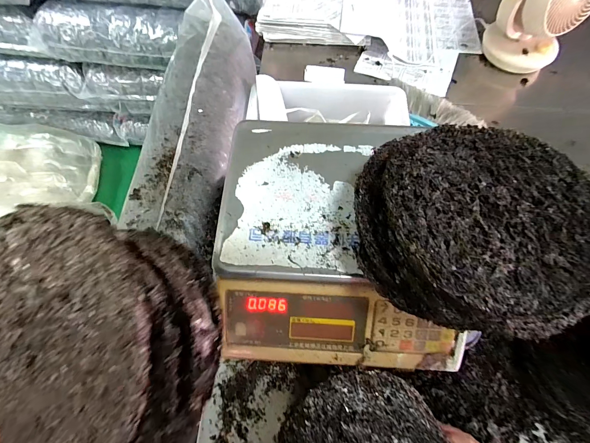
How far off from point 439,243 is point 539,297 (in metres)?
0.095

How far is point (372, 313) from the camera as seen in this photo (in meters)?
0.382

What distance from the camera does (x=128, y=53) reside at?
967 millimetres

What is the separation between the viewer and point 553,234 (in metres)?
0.280

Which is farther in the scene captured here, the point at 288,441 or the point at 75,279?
the point at 288,441

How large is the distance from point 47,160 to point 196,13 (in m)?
1.060

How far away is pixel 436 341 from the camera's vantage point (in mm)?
387

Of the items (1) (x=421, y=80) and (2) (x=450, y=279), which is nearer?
(2) (x=450, y=279)

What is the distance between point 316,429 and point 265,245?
0.779 feet

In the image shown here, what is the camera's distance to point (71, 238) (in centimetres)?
21.4

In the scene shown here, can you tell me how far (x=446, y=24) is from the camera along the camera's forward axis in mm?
956

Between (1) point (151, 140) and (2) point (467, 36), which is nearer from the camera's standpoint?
(1) point (151, 140)

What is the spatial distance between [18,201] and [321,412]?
1467 mm

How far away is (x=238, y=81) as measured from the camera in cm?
68.2

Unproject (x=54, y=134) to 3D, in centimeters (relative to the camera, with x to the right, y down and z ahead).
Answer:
(-109.2, -39.6, 135.8)

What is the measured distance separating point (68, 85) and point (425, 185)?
1370mm

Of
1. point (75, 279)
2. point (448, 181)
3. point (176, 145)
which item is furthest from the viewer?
point (176, 145)

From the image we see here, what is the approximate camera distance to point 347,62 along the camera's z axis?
0.894 meters

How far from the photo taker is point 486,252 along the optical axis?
268mm

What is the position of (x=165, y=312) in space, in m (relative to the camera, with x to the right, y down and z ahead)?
(-0.091, 0.064, 0.210)

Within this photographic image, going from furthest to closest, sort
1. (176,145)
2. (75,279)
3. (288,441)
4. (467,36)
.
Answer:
(467,36), (176,145), (288,441), (75,279)

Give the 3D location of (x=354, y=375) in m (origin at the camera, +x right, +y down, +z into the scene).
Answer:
(0.078, 0.202, 0.393)

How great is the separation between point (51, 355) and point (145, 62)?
1040 mm
